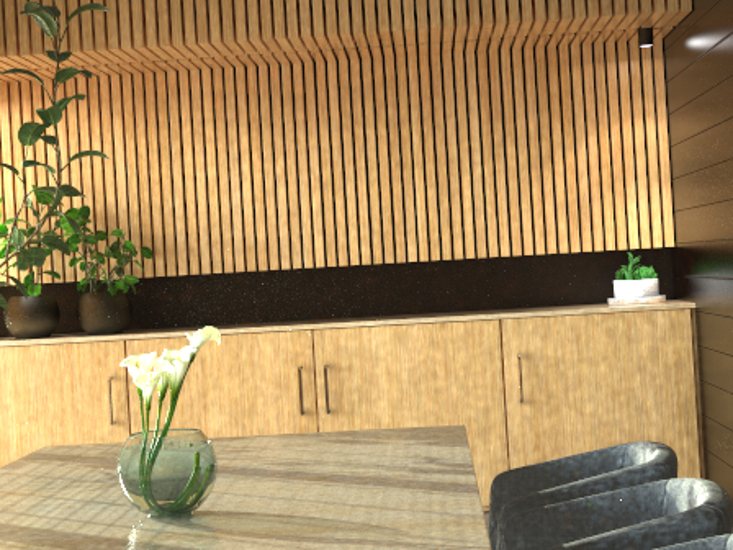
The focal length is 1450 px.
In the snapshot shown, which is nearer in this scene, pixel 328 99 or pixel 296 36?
pixel 296 36

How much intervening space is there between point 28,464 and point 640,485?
2.48 meters

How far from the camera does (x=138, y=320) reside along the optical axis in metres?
10.3

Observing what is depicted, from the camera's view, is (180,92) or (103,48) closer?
(103,48)

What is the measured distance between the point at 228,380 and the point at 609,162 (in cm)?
299

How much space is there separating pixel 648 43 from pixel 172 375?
19.6 feet

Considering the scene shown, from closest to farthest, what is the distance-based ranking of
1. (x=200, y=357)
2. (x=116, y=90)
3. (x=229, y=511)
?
(x=229, y=511)
(x=200, y=357)
(x=116, y=90)

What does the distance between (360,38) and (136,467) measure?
541 cm

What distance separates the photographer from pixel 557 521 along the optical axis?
4497 mm

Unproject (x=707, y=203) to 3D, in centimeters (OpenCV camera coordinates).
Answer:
(205, -43, 873)

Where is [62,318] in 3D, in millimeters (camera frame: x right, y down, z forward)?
(-2169, 309, 10341)

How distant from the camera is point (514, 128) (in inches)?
401

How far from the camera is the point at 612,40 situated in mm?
9842

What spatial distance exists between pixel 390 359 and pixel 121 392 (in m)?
1.77

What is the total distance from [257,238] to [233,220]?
8.4 inches

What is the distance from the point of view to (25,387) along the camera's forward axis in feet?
31.3

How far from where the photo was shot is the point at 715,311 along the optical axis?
868cm

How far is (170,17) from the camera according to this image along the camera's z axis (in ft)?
29.7

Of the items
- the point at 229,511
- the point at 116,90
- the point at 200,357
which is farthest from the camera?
the point at 116,90

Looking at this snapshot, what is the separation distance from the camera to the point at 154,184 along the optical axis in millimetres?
10099

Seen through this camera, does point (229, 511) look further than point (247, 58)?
No

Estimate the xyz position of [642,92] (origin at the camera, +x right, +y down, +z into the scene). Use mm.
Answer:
(1925, -1276, 10147)

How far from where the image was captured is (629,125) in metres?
9.95
